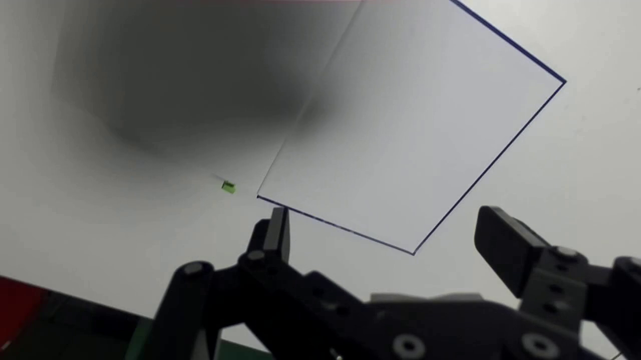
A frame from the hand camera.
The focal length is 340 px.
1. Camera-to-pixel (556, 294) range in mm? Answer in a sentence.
The scene depth at pixel (556, 294) is 90 millimeters.
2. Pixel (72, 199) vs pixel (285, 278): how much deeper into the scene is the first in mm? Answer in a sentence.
Measured from the camera, pixel (72, 199) sits behind pixel (285, 278) by 289 millimeters.
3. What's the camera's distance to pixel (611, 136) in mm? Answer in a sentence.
The estimated depth of pixel (611, 136) from the camera is 336 millimeters.
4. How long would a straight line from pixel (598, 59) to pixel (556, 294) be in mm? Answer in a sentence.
Between pixel (598, 59) and pixel (556, 294), the distance is 318 millimeters.
